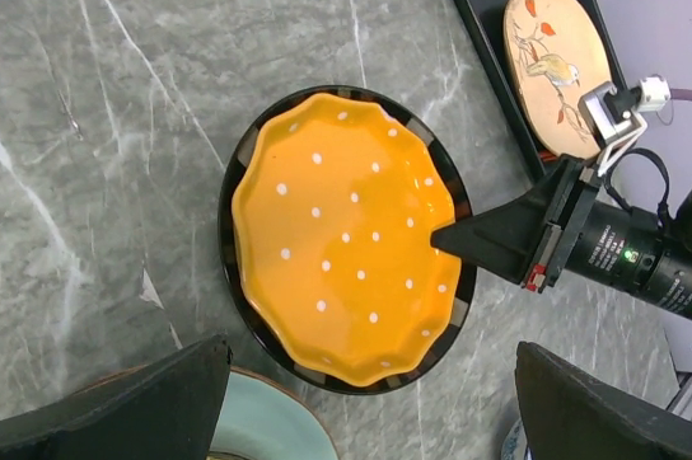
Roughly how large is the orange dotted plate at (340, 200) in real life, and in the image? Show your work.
True size ~ 19.6 cm
Opposite edges: (329, 94), (363, 385)
Size in pixels = sqrt((363 - 329)**2 + (385 - 94)**2) = 293 px
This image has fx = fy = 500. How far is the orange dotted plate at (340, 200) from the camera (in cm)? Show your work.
Depth = focal length * true size / size in pixels = 500 * 19.6 / 293 = 33.4 cm
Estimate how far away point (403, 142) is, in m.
0.378
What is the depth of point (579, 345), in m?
0.581
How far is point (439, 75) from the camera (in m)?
0.472
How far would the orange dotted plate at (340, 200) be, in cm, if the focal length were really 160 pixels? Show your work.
Depth = focal length * true size / size in pixels = 160 * 19.6 / 293 = 10.7 cm
